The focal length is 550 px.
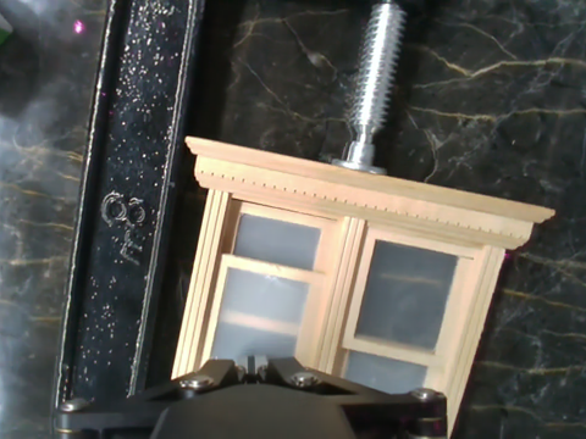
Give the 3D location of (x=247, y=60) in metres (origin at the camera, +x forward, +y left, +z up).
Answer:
(0.255, 0.021, 0.074)

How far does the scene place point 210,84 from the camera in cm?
25.5

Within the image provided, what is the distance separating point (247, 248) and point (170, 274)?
40mm

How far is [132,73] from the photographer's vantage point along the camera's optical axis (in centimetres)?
24.3

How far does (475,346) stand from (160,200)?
0.162 meters

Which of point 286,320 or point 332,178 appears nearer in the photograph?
point 332,178

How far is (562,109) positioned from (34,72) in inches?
9.66

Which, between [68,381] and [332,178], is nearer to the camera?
[332,178]

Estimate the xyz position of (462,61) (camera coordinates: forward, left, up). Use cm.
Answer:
(25.9, -7.8, 7.3)

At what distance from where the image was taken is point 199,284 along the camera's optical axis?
0.256m

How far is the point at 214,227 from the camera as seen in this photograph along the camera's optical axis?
25.2cm

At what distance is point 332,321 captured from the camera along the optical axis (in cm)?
26.1

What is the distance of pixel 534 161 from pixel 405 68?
0.245 ft

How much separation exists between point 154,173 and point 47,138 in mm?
56

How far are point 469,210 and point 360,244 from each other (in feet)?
0.162

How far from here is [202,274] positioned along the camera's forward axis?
25.5 cm

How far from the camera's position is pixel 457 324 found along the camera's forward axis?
26.7 centimetres

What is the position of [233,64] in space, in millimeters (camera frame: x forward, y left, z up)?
(255, 28, 72)

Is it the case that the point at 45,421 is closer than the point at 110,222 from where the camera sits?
No

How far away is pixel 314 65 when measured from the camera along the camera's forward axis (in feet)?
0.843

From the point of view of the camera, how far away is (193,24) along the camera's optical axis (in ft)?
0.773
